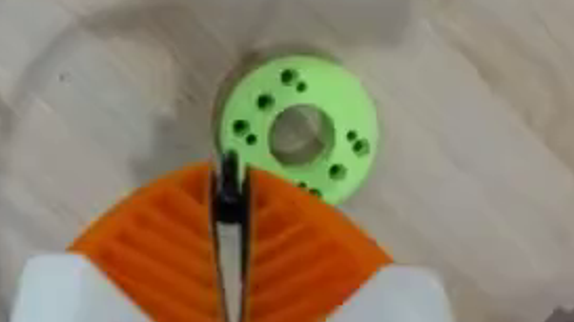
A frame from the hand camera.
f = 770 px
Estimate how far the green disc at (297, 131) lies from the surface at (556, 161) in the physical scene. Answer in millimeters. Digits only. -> 162
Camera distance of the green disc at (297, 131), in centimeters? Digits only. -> 44.6
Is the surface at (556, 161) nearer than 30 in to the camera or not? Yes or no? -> Yes
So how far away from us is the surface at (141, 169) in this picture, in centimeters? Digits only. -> 43.6
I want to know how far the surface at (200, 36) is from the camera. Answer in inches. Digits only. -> 16.9
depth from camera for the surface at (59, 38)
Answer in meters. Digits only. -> 0.415
